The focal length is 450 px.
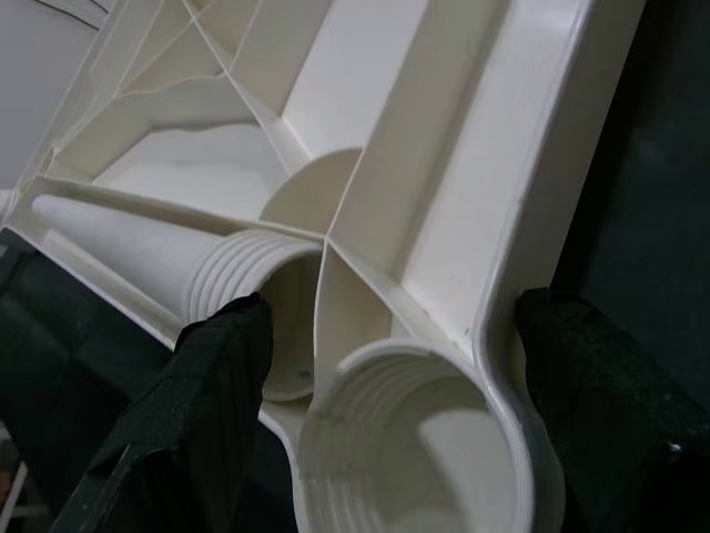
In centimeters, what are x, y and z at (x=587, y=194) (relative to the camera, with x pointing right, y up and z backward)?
(6.4, 1.8, -12.2)

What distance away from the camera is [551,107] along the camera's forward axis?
0.312 ft

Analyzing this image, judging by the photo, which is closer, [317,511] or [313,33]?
[317,511]

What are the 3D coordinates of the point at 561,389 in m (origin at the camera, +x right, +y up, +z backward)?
(0.035, -0.022, -0.075)

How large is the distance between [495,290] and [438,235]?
48 mm

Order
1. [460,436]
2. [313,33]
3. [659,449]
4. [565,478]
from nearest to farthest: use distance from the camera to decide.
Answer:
1. [659,449]
2. [565,478]
3. [460,436]
4. [313,33]

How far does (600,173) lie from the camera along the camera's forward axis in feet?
0.401

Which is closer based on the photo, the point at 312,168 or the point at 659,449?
the point at 659,449

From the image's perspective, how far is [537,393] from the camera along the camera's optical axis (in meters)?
0.083

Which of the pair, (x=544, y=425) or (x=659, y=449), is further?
(x=544, y=425)

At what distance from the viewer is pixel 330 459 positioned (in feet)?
0.348

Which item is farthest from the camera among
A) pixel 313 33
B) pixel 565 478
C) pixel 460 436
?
pixel 313 33

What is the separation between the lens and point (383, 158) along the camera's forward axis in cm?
13.3

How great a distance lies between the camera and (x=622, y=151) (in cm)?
12.1

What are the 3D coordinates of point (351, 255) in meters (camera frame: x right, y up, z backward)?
(-0.001, 0.001, -0.122)

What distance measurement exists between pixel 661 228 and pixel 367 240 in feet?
0.244

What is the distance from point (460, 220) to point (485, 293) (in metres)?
0.047

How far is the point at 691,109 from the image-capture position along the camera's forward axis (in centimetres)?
11.5

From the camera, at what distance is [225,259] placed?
4.94 inches

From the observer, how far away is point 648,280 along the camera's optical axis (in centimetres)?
10.6

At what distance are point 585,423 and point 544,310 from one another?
0.023 metres

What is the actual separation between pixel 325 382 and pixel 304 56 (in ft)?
0.581

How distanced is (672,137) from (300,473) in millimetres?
126
